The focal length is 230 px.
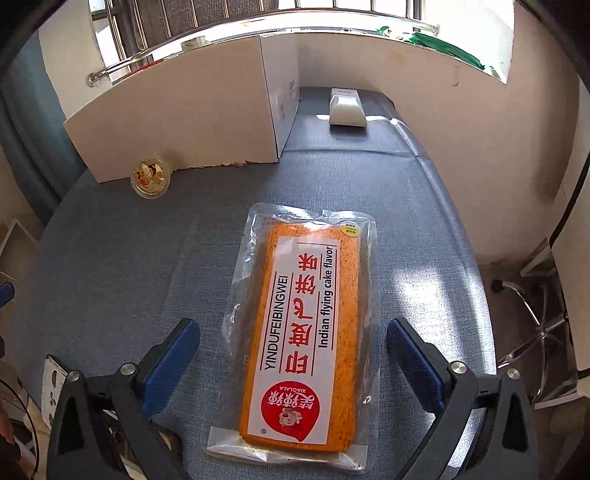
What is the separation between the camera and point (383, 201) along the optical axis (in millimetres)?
162

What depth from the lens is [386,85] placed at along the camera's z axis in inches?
12.52

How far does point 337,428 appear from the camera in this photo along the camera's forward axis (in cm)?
7.8

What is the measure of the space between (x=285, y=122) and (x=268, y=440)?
25.3 centimetres

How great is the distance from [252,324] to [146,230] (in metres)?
0.13

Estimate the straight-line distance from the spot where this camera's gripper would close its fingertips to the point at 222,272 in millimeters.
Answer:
52

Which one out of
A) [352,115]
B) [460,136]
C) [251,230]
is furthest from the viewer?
[460,136]

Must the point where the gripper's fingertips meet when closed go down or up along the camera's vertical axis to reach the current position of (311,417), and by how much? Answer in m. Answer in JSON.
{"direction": "down", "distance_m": 0.035}

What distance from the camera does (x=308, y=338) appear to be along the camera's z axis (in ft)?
0.33

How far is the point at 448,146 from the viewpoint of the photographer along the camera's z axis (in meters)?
0.39

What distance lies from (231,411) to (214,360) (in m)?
0.03

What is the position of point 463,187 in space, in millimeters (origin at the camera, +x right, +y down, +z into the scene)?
(478, -188, 474)

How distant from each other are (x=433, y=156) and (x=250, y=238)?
511mm

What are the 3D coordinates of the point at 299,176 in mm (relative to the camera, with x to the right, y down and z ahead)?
(8, -67, 184)

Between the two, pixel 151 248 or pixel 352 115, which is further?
pixel 352 115

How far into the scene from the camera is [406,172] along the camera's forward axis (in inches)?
7.11

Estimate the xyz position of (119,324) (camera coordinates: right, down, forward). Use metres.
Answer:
(-0.123, 0.049, 0.123)

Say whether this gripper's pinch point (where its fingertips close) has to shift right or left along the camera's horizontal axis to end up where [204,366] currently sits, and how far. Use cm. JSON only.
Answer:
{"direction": "left", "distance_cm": 4.9}

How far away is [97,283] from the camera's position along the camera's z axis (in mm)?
143

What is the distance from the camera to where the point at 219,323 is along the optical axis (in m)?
0.12

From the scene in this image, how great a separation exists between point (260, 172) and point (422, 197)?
0.468ft

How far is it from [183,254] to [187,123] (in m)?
0.12

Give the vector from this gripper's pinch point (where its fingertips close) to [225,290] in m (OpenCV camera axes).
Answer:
(-0.041, -0.015, 0.004)

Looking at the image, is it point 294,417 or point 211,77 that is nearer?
point 294,417

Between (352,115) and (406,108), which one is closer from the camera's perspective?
(352,115)

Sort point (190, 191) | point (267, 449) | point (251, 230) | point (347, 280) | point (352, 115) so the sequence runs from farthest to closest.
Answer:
point (352, 115) → point (190, 191) → point (251, 230) → point (347, 280) → point (267, 449)

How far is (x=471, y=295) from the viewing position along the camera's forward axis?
0.11m
